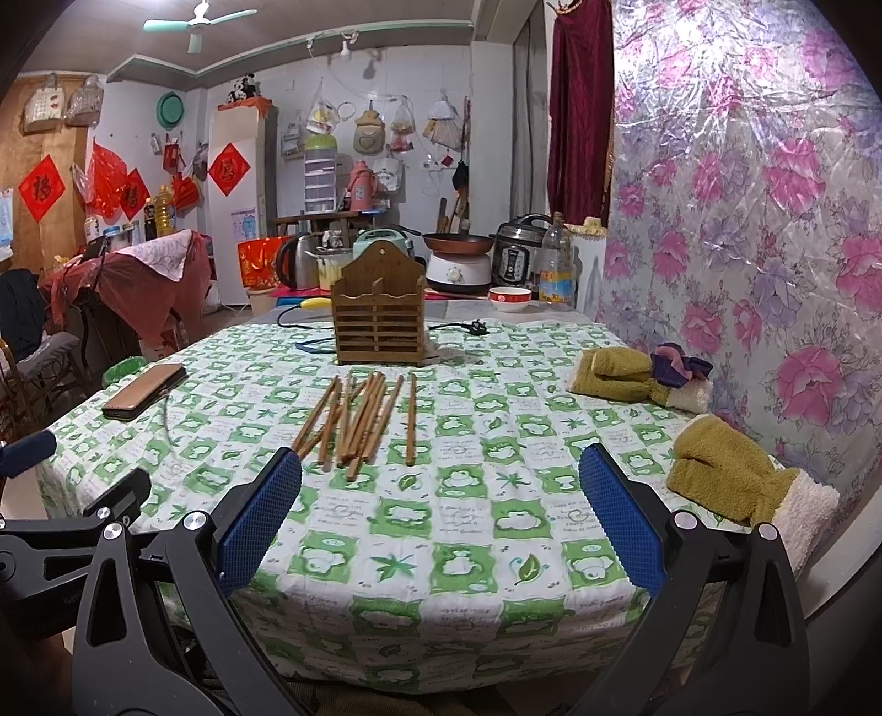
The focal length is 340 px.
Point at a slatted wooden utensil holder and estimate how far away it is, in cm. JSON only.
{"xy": [378, 299], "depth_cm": 50.7}
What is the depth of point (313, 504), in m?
0.243
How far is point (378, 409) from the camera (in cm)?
40.5
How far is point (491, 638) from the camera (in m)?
0.158
